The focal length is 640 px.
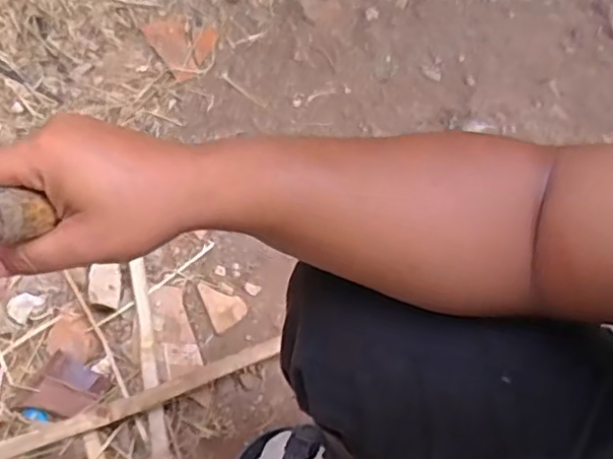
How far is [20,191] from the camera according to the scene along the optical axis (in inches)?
13.38

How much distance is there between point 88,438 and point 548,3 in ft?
3.56

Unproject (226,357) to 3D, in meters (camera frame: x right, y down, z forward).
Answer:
(-0.102, 0.165, 0.824)

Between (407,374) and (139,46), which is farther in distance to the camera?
(139,46)

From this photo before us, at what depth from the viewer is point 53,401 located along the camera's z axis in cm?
77.9

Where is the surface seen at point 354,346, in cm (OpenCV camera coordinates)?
(3.1, 7.5, 41.3)

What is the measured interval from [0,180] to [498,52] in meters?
0.96

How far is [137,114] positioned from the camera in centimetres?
107.7

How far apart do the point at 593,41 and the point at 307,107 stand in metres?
0.54

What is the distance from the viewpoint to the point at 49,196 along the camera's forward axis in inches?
13.56

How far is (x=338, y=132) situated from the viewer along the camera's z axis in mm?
1077

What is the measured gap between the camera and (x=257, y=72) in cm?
111.2

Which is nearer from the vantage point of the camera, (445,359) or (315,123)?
(445,359)

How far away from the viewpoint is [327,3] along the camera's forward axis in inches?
47.22

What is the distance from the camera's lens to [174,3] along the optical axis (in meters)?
1.22

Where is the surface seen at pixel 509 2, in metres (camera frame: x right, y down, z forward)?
(0.387, -0.431, 1.221)

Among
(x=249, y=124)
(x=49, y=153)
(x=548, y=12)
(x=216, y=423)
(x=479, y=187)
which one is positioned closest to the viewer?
(x=49, y=153)

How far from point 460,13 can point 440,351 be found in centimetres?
94.9

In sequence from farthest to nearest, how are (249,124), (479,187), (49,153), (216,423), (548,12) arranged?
(548,12), (249,124), (216,423), (479,187), (49,153)

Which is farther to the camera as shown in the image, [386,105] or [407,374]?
[386,105]

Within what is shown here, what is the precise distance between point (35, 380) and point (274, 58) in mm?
648

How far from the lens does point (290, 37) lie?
1.15 meters

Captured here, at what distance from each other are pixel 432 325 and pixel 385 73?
0.80 m
